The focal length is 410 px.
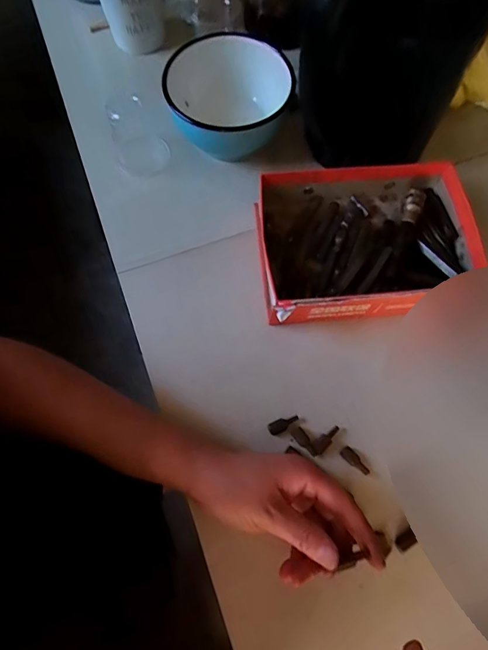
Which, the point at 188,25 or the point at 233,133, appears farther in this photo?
the point at 188,25

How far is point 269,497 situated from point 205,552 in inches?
3.91

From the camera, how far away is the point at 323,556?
286 mm

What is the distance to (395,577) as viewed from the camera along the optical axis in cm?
34.0

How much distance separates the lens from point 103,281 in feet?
3.126

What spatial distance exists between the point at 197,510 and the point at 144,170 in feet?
1.245

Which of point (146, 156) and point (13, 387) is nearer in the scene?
point (13, 387)

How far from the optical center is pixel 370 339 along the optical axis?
1.355 feet

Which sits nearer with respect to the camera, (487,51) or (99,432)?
(99,432)

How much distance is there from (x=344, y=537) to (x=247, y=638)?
0.123 meters

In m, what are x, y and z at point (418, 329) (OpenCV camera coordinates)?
(0.165, 0.005, 0.391)

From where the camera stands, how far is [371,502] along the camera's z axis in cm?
35.9

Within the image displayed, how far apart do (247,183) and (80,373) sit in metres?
0.269

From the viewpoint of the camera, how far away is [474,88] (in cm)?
45.2

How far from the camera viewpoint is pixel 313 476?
1.035ft

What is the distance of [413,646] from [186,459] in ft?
0.613

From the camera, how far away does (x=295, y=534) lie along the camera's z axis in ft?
0.961

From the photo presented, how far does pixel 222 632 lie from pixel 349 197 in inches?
28.46

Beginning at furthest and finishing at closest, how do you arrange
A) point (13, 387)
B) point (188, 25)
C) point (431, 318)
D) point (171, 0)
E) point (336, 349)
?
point (188, 25)
point (171, 0)
point (336, 349)
point (431, 318)
point (13, 387)

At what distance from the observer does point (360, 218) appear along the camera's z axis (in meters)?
0.448

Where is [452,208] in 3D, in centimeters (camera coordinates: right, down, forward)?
(21.7, -12.1, 42.9)

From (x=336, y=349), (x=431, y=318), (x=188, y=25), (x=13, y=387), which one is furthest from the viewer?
(x=188, y=25)

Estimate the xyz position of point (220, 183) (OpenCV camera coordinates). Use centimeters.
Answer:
(-2.6, -16.0, 46.7)
